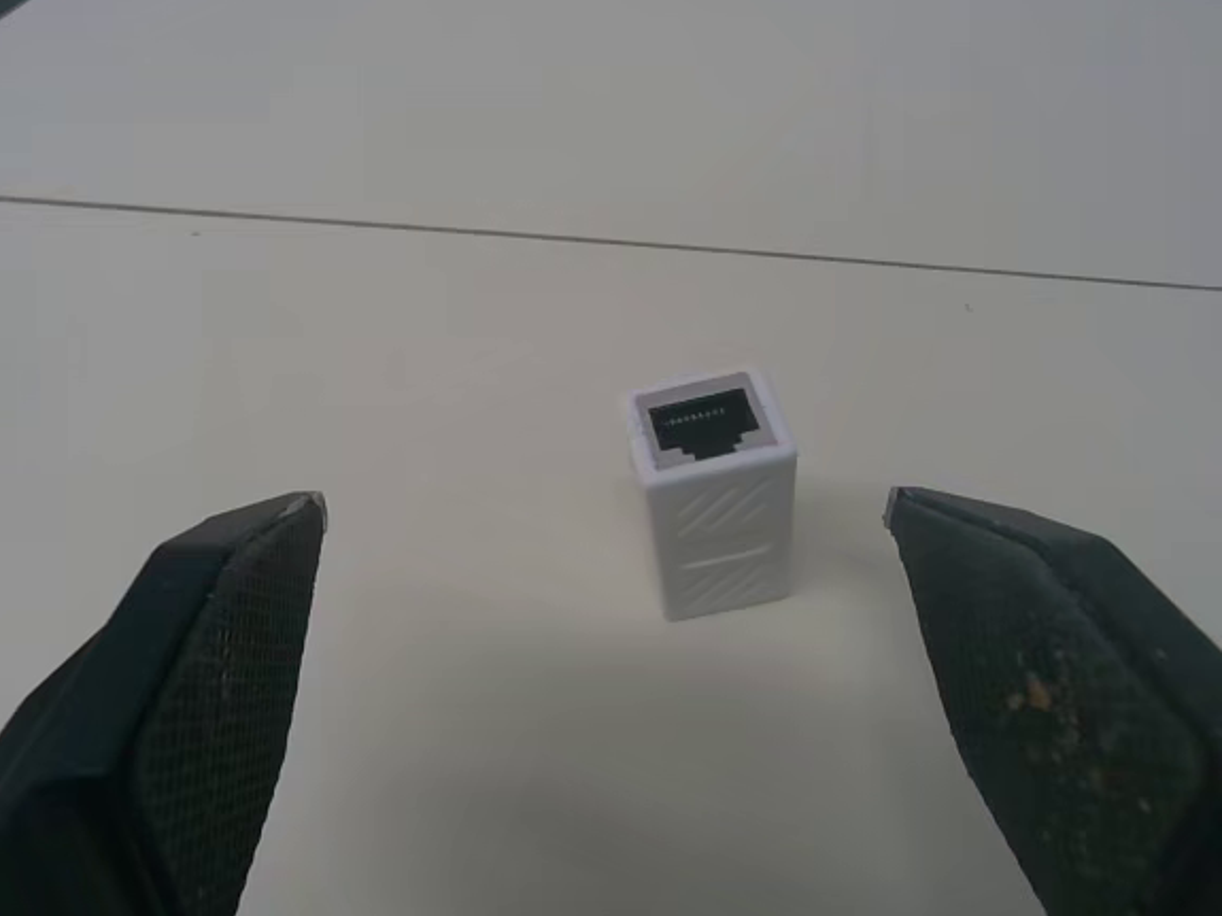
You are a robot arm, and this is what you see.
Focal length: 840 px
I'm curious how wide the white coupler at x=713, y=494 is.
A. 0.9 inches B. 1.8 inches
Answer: A
